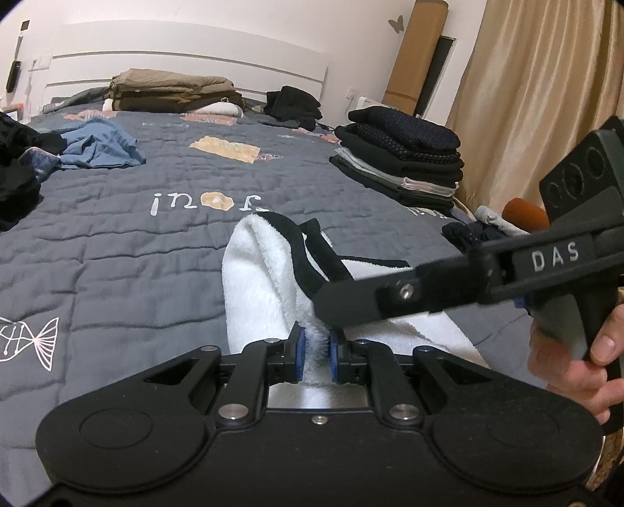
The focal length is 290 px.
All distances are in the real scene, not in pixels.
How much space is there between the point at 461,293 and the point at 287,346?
6.9 cm

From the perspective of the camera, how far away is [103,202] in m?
0.34

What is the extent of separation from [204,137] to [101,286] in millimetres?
720

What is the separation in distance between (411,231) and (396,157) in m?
0.23

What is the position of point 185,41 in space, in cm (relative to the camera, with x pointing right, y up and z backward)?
(-71.4, 114.2, -110.6)

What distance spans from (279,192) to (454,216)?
54.1 cm

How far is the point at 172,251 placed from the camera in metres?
0.31

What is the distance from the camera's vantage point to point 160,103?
3.302 feet

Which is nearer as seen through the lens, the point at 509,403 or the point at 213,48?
the point at 509,403

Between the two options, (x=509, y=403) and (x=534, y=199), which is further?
(x=534, y=199)

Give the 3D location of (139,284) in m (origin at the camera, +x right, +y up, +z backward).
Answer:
(-0.179, -0.027, -0.248)

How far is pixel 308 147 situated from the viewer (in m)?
1.04

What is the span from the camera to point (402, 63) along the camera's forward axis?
1635 mm

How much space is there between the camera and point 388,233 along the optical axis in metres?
0.53

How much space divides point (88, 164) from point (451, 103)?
185.8 centimetres

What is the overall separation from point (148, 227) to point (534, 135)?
5.260ft

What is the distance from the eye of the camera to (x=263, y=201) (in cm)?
50.4

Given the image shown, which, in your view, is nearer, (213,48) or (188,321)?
(188,321)

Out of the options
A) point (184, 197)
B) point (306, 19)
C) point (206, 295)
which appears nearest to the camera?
point (206, 295)

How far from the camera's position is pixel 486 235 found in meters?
0.53

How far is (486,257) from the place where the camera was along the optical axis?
85mm

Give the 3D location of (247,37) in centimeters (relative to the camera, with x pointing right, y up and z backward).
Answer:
(-40.8, 122.9, -125.3)

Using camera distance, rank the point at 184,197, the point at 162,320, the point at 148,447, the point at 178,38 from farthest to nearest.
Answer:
the point at 178,38
the point at 184,197
the point at 162,320
the point at 148,447
